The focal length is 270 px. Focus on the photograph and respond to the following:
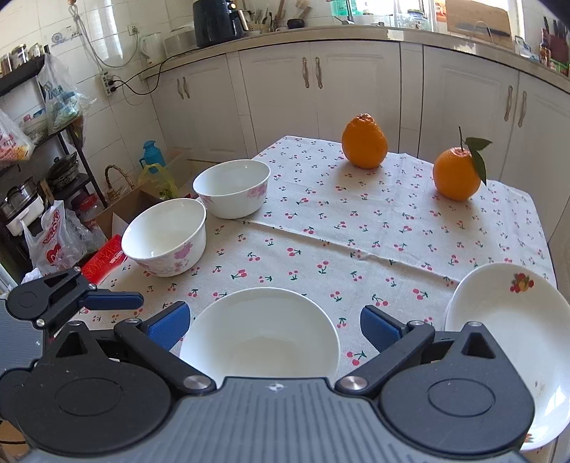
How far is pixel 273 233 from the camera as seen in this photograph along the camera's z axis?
338 millimetres

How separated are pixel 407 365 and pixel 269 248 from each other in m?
0.257

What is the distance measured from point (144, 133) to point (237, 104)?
0.791m

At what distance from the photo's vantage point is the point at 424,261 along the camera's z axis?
0.269 m

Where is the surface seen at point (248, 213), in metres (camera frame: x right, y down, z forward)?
(-0.037, -0.042, 0.352)

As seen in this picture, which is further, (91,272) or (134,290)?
(91,272)

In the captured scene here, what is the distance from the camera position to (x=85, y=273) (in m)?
0.550

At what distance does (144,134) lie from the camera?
5.177 feet

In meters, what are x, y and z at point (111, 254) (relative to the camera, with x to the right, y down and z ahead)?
(-0.421, 0.023, 0.584)

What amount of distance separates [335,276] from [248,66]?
3.898 feet

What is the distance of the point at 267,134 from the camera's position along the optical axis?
50.56 inches

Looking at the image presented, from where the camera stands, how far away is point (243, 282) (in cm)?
28.6

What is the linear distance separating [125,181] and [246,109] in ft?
2.564

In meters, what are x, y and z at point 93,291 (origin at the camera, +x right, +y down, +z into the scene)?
(-0.155, 0.039, 0.184)

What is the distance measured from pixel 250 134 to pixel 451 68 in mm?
1036

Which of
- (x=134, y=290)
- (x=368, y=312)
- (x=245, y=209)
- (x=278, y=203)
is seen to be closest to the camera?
(x=368, y=312)

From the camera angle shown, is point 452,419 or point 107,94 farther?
point 107,94

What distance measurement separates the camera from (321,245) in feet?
1.016

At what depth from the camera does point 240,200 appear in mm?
328

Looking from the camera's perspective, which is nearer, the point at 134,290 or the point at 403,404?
the point at 403,404

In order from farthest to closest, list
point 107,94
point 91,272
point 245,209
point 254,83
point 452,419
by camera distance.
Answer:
point 107,94
point 254,83
point 91,272
point 245,209
point 452,419

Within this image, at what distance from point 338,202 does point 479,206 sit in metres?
0.234

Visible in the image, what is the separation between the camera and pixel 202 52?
1.066 metres
